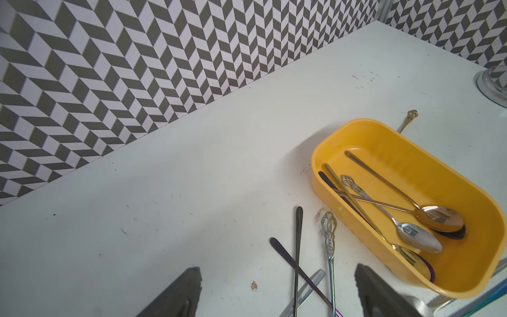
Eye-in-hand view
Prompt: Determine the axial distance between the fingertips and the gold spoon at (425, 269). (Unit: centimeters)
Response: around 10 centimeters

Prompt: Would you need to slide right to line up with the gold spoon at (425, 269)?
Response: yes

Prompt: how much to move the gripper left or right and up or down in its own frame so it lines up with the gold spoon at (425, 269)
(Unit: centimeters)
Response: 22 centimeters right, 14 centimeters down

